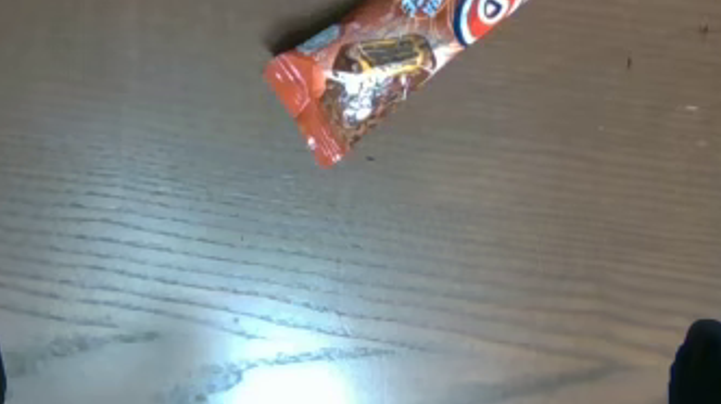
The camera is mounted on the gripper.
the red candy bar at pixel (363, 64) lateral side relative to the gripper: right
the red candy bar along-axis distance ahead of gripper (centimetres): 19.0
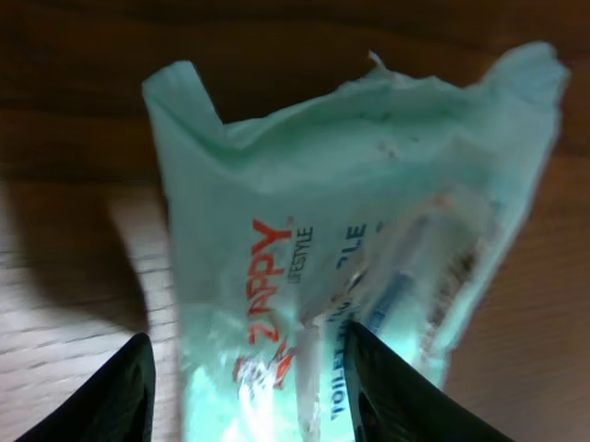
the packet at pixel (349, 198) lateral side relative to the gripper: right
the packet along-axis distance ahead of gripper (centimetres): 1.6
